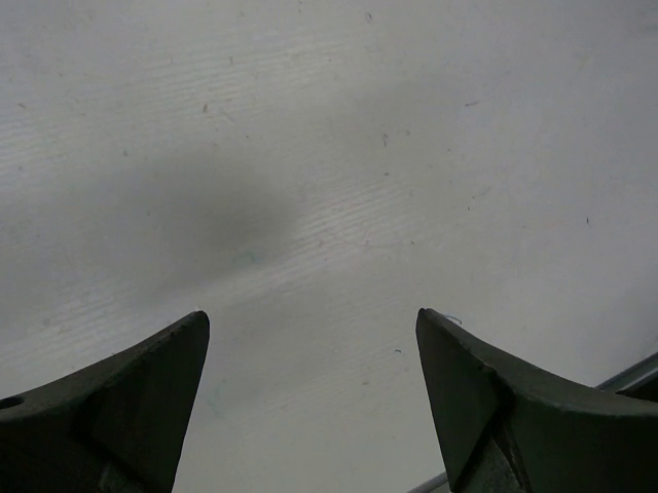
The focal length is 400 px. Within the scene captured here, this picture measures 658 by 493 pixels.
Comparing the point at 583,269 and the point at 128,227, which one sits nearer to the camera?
the point at 128,227

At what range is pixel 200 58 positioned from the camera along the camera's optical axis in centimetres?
19.4

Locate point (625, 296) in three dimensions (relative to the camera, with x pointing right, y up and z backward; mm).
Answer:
(252, -40, -344)

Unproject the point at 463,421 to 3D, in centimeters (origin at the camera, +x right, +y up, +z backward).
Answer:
(3.2, -4.4, -10.1)

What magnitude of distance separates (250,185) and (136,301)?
8.6 centimetres

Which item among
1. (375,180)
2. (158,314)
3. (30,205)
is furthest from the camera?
(375,180)

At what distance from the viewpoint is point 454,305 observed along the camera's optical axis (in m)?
0.283

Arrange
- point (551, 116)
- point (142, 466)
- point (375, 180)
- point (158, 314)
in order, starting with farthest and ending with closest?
point (551, 116), point (375, 180), point (158, 314), point (142, 466)

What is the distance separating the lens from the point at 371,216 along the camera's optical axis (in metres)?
0.244

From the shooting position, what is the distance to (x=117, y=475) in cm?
8.3

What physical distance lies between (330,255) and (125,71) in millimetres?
140

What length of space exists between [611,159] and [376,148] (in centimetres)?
19.5

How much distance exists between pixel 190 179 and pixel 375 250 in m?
0.115

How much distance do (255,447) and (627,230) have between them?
331 mm

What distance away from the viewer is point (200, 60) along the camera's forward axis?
0.636ft

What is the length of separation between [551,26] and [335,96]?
155 mm

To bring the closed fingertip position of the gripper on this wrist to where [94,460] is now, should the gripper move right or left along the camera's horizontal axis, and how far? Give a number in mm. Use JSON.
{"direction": "left", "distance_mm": 38}

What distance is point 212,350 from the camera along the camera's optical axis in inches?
9.10

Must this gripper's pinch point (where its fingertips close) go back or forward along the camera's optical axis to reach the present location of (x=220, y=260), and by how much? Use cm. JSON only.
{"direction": "forward", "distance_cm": 7.2}

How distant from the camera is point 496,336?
0.995 ft

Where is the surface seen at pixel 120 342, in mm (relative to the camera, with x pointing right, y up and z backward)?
(-115, -50, -213)

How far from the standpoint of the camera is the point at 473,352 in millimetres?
100

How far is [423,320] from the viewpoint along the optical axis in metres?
0.142

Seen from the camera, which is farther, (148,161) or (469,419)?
(148,161)

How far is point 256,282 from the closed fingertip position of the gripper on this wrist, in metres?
0.090

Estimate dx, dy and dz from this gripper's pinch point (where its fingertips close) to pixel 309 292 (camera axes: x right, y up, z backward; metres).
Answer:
(-0.007, -0.001, -0.094)

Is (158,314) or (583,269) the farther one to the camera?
(583,269)
